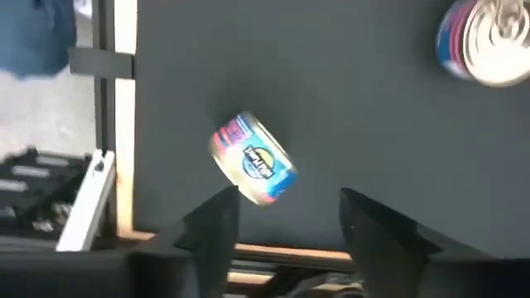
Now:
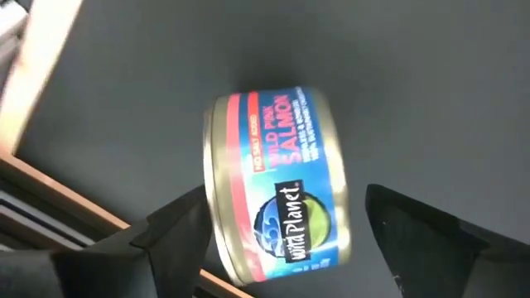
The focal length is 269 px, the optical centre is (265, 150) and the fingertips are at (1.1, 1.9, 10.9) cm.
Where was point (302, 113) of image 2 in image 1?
[240, 122]
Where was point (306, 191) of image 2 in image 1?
[254, 147]
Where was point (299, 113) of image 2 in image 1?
[239, 122]
